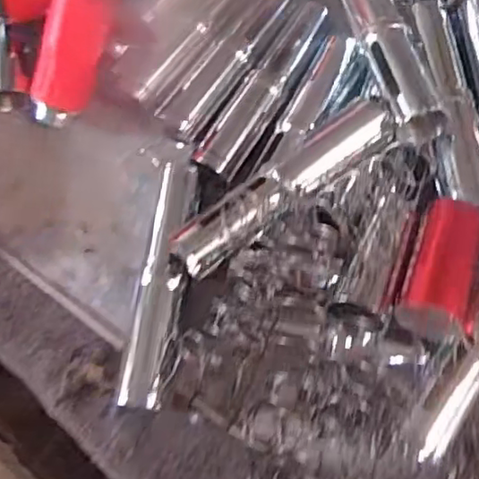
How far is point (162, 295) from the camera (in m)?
0.321
